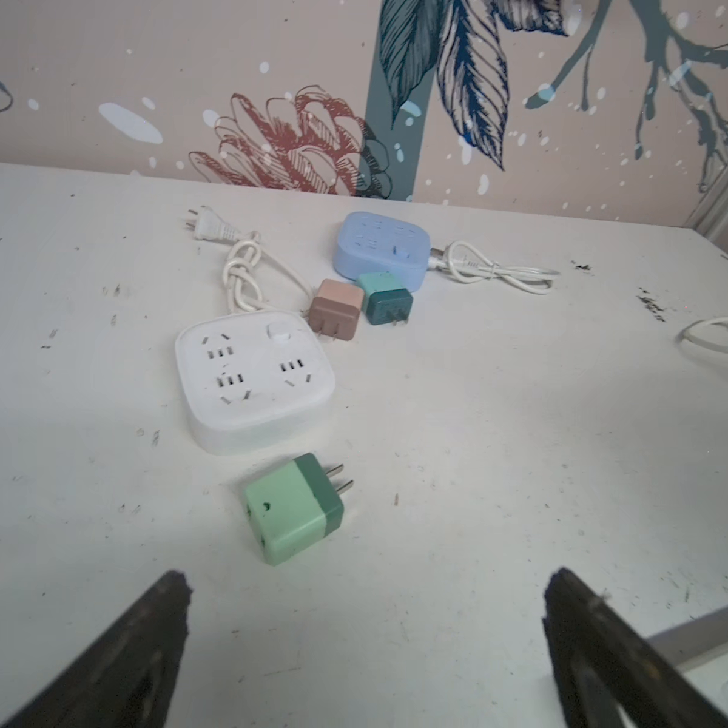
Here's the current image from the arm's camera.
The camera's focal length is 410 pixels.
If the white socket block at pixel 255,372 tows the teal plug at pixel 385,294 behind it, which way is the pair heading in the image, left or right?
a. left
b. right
a
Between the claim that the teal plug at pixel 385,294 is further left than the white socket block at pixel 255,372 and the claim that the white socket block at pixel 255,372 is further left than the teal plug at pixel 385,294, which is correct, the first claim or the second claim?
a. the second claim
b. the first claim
a
